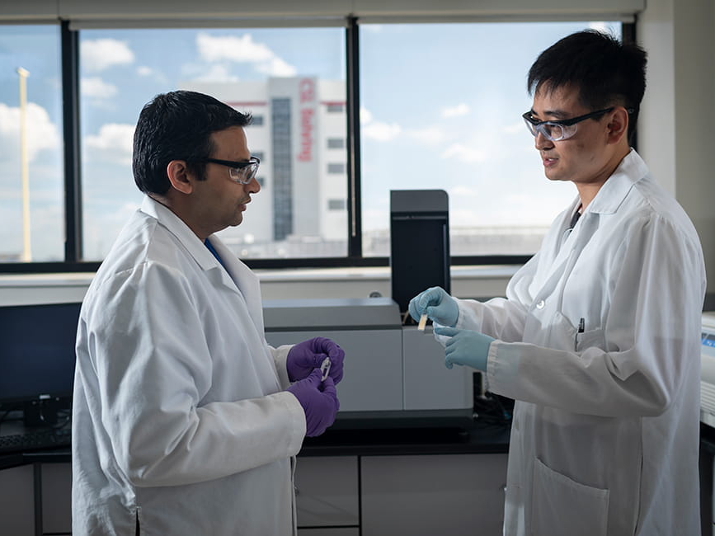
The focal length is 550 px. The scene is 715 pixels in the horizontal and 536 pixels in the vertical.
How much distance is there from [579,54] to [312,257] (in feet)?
6.63

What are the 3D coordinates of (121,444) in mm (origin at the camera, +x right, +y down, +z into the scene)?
(-357, 266, 823)

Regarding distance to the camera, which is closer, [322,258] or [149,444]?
[149,444]

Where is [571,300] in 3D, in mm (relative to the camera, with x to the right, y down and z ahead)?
(432, 66, 1123)

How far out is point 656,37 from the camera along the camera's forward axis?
2.69 metres

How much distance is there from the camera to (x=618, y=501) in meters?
1.06

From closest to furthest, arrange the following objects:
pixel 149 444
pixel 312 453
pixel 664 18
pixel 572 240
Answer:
pixel 149 444 < pixel 572 240 < pixel 312 453 < pixel 664 18

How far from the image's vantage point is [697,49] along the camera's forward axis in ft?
8.33

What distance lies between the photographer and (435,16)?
9.28ft

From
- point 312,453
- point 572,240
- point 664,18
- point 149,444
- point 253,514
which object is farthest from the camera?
point 664,18

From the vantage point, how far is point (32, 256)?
9.62 ft

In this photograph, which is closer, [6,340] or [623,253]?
[623,253]

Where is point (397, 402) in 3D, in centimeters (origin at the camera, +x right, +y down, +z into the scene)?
(12, 40, 163)

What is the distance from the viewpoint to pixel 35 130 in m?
2.90

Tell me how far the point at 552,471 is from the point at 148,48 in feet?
9.26

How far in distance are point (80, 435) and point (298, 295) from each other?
71.2 inches

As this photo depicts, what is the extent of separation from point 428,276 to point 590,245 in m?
0.73

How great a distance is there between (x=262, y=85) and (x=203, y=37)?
390 mm

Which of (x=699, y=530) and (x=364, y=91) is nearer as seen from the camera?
(x=699, y=530)

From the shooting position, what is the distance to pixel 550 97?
3.75 ft

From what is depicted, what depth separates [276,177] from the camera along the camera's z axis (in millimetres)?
2989

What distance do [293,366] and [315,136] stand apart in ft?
6.37

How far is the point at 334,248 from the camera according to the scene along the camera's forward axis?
2.99 m
